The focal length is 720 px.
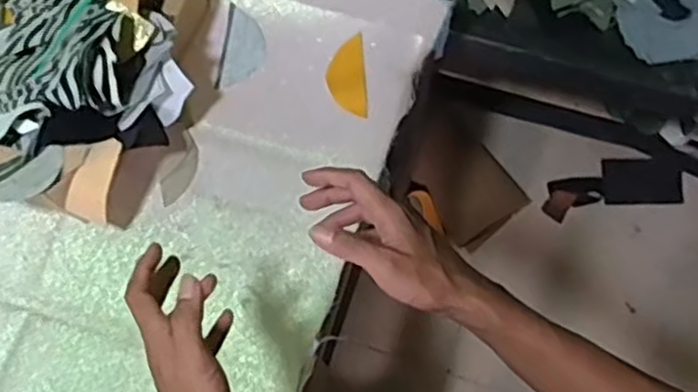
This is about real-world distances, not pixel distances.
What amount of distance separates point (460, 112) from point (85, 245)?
3.111 feet

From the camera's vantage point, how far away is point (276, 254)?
0.834 metres

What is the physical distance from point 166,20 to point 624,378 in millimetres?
585

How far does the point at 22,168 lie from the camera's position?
0.758 metres

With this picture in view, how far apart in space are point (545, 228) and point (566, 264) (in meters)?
0.088

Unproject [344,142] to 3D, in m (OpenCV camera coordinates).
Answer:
(-0.005, -0.064, 0.870)

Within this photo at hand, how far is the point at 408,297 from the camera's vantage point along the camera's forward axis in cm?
51.2

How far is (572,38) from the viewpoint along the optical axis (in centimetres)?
102.6

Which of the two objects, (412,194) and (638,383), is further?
(412,194)

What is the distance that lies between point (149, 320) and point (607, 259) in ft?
4.063

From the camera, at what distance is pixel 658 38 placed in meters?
1.002

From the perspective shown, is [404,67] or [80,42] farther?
[404,67]

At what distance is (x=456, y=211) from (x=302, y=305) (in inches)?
32.78

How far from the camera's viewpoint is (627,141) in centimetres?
160.7

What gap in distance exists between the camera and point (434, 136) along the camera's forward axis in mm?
1565

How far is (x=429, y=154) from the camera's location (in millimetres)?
1561

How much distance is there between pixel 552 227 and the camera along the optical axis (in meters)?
1.576

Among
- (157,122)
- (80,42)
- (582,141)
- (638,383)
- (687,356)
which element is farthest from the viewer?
(582,141)

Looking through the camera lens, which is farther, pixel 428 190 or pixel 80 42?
pixel 428 190

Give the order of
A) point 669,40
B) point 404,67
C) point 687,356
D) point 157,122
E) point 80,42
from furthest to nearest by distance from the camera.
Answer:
point 687,356, point 669,40, point 404,67, point 157,122, point 80,42

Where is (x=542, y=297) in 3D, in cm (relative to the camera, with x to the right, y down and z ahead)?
(41.6, 21.7, 155.1)

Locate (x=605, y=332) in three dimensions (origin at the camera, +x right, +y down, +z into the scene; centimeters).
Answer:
(53.6, 28.5, 151.3)

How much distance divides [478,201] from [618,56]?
0.622m
